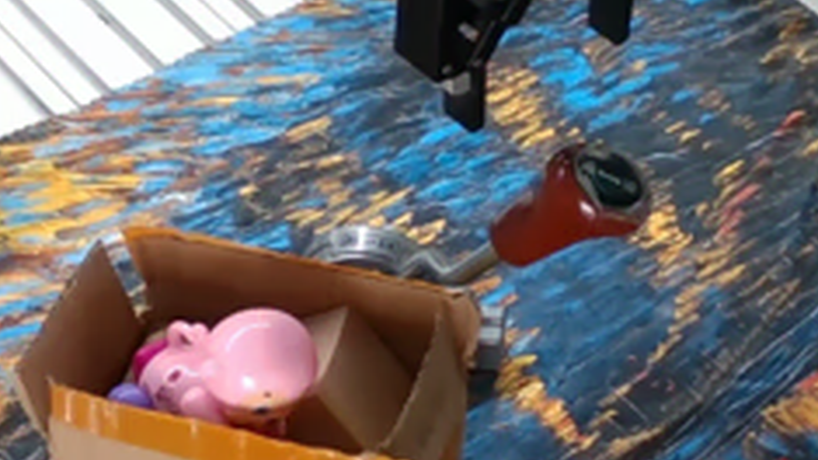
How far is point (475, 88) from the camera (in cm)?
70.1
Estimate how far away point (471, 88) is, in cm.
70.4
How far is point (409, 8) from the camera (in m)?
0.664
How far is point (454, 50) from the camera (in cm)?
67.2
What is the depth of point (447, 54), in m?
0.669
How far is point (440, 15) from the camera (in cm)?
65.2
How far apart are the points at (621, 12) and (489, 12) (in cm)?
9.6
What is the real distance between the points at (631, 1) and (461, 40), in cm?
10.2
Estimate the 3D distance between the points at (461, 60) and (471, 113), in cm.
3.4
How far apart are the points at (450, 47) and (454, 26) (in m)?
0.010
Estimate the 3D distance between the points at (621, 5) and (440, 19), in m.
0.125
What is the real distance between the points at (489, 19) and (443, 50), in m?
0.025
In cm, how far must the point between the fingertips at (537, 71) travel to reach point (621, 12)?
4.7
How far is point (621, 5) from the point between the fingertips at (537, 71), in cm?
4.9
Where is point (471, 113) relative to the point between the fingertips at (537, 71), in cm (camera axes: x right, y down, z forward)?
-3.0, 2.5, -3.2
